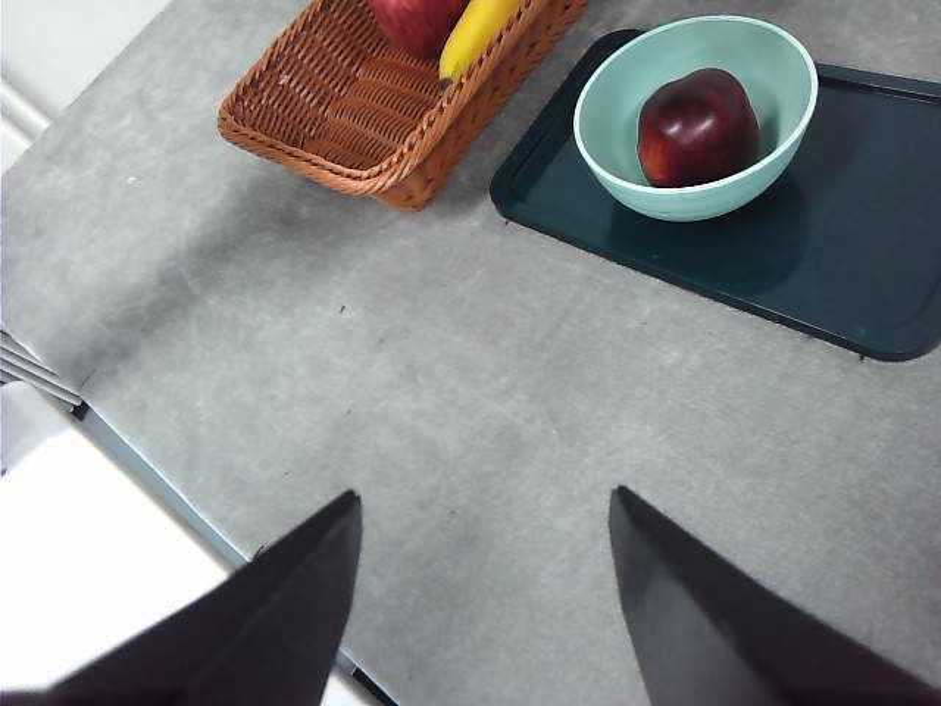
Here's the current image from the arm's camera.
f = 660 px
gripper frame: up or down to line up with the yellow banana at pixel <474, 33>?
You'd move up.
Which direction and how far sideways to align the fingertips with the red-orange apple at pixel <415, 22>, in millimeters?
Should be 48 millimeters left.
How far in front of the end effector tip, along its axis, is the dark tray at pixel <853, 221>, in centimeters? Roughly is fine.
24 centimeters ahead.
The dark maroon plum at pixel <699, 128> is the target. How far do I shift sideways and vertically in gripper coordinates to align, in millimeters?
You'd move 110 millimeters right and 55 millimeters up.
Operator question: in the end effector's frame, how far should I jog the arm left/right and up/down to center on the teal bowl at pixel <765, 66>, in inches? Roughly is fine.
It's 6 inches right and 3 inches up in the gripper's frame.
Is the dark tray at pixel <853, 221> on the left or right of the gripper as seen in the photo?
Easy: right.
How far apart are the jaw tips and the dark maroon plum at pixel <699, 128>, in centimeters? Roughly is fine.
Estimated at 28 centimeters.
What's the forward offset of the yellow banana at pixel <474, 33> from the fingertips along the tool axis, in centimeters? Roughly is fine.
39 centimeters from the fingertips.
